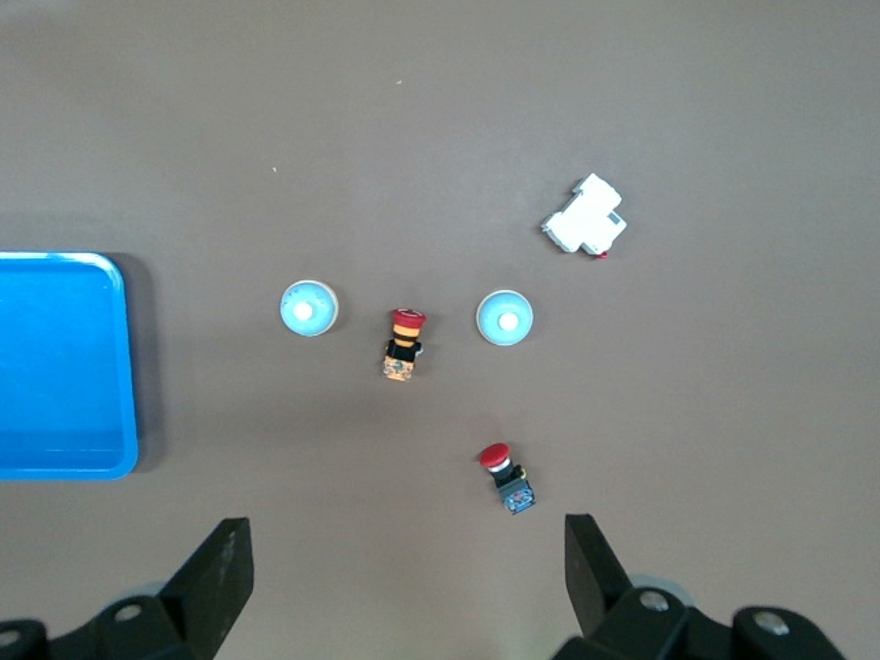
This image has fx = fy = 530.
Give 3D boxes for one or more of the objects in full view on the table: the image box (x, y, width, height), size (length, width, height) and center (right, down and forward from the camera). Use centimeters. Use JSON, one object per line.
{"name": "blue round cup", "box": [280, 280, 58, 57], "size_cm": [5.7, 5.5, 4.1], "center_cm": [-14.3, -2.4, 59.5]}
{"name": "blue round cup", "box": [476, 290, 58, 56], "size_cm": [5.9, 5.8, 3.9], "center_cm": [7.1, -1.5, 59.7]}
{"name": "small toy figure", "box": [480, 443, 55, 71], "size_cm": [8.2, 3.7, 2.9], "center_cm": [8.1, 17.4, 63.1]}

